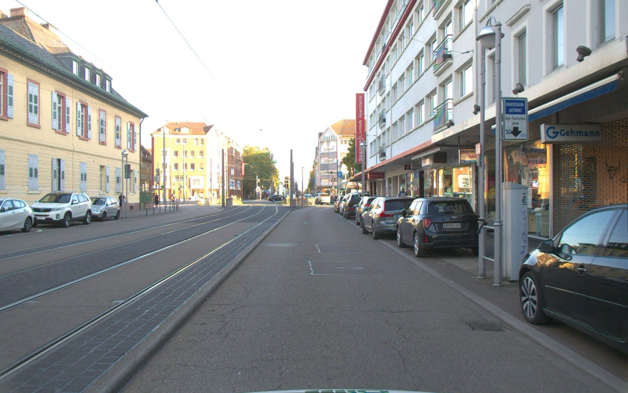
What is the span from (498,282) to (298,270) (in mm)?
3939

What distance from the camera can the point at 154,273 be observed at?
979 cm

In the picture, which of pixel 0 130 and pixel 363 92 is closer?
pixel 0 130

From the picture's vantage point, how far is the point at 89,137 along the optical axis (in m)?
39.4

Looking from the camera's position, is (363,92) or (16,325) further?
(363,92)

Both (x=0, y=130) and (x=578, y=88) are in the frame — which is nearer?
(x=578, y=88)

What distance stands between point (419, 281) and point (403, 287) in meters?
0.75

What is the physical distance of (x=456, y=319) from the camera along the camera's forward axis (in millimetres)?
6834

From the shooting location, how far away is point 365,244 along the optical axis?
1700 cm

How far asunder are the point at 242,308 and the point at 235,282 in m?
2.14

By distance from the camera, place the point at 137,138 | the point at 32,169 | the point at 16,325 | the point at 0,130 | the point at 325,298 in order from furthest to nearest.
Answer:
the point at 137,138, the point at 32,169, the point at 0,130, the point at 325,298, the point at 16,325

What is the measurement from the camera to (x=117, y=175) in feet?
148

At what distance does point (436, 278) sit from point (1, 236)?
62.2 feet

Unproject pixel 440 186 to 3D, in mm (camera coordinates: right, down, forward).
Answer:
(6289, -319, 27346)

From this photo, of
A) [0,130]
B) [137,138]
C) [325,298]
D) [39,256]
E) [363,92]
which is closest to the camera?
[325,298]

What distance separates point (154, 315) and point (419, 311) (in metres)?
3.46

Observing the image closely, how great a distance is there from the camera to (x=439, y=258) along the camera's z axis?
12904mm

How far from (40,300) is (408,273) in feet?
21.4

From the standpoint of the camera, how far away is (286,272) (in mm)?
10690

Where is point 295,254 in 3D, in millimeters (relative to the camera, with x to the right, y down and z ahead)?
(-624, 1521, 13724)

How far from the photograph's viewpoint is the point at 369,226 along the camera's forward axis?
20359mm

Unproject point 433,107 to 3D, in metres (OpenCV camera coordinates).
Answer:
(6.37, -4.54, 29.50)

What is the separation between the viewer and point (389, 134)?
45.2 meters
